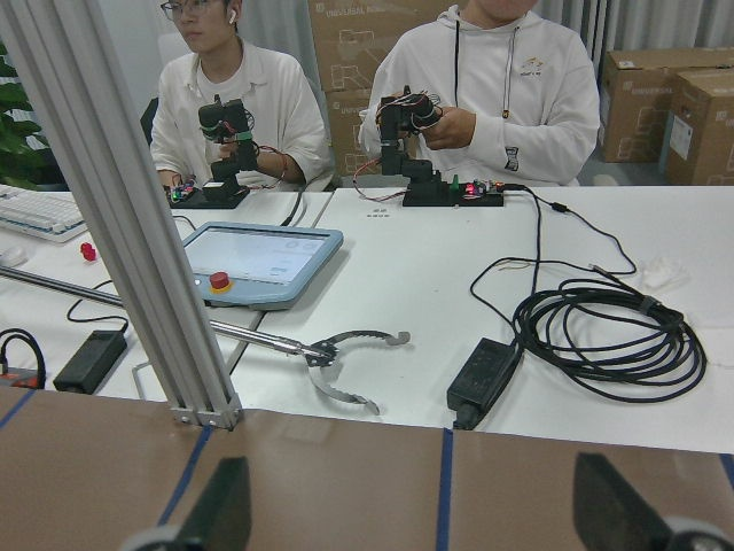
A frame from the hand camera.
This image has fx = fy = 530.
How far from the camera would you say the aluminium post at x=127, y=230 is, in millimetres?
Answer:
Roughly 412 millimetres.
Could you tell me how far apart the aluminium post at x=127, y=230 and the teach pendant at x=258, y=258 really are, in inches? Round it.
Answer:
Roughly 19 inches.
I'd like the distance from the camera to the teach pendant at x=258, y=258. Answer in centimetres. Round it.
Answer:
Roughly 88 centimetres.
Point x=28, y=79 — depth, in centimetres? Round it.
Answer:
Roughly 36 centimetres.
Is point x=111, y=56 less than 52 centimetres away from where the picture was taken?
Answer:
Yes.
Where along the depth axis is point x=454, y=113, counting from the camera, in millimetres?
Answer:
Roughly 1142 millimetres.
